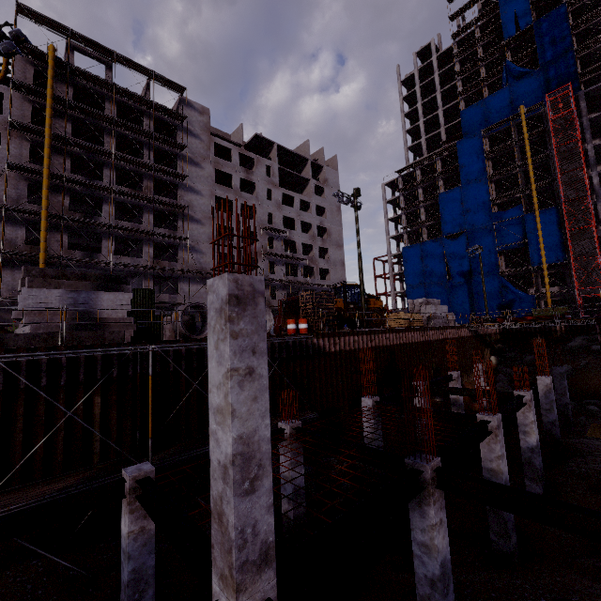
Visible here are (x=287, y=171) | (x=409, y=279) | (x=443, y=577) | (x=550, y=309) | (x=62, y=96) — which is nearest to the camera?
(x=443, y=577)

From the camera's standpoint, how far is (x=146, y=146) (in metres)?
36.2

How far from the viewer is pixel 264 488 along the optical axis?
396 cm

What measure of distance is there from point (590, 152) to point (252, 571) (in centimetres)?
6003

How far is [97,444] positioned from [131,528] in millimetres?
4528

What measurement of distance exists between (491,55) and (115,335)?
7461 cm

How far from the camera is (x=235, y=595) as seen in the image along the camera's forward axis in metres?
3.54

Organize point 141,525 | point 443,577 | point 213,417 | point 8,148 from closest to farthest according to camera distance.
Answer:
point 213,417, point 443,577, point 141,525, point 8,148

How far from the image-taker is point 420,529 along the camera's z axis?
6977 mm

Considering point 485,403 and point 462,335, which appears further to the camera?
point 462,335

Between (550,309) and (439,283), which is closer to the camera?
(550,309)

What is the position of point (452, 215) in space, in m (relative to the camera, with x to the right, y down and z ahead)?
(26.67, -14.94, 52.84)

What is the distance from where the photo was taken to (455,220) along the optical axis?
172ft

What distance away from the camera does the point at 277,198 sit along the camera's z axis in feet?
162

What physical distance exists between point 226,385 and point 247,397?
12.8 inches

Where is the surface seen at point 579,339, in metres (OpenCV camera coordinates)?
(31.23, 4.36, 33.59)

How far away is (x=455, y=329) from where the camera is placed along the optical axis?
3262 centimetres

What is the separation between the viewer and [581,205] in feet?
138

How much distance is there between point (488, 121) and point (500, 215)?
18827 mm

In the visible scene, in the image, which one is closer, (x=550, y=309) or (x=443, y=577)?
(x=443, y=577)

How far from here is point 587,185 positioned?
39.3 metres

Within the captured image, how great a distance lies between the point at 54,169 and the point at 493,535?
42.4 metres

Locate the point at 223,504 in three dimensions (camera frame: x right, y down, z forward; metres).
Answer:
(-0.97, 2.59, 3.81)
